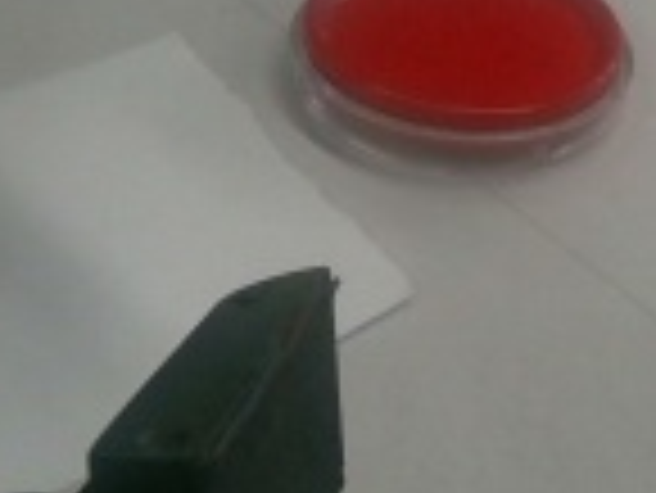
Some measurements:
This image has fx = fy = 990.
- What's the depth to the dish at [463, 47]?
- Approximately 22.8 cm.
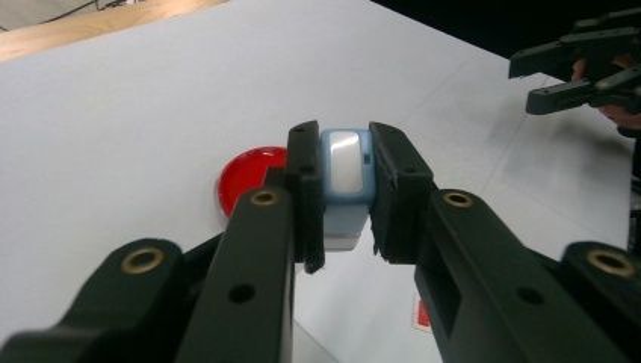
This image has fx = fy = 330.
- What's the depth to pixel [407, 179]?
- Approximately 8.2 cm.
